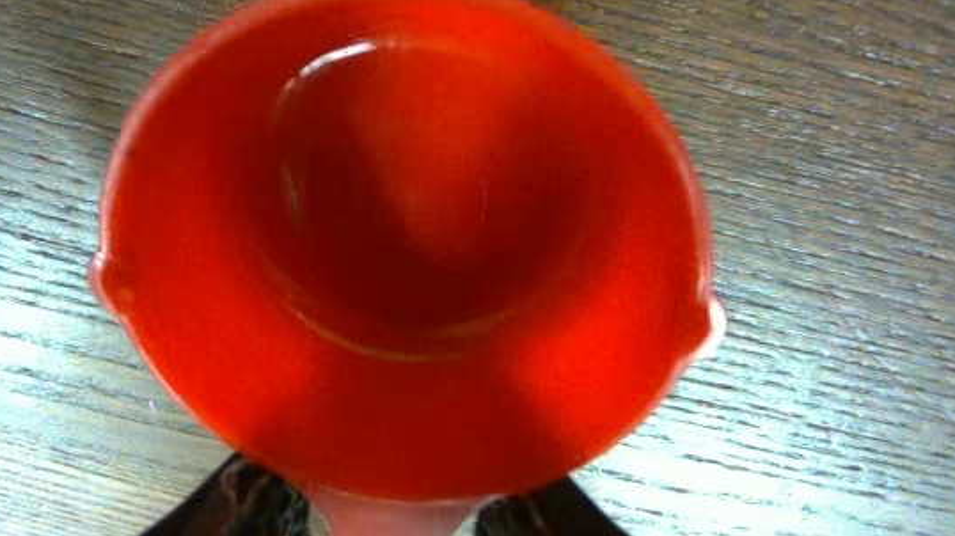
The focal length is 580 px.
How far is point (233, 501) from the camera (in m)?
0.063
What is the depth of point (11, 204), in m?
0.090
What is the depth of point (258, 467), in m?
0.071
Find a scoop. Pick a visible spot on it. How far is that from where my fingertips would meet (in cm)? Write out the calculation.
Where the fingertips would meet: at (399, 436), depth: about 9.5 cm
Scoop: at (402, 268), depth: about 8.2 cm
Ahead = object depth - fingertip depth = 8.2 - 9.5 = -1.3 cm
Right of the fingertips: about 0.0 cm
Down from the fingertips: about -2.8 cm
Total distance = sqrt(ahead^2 + right^2 + down^2) = sqrt((-1.3)^2 + 0.0^2 + (-2.8)^2) = 3.1 cm
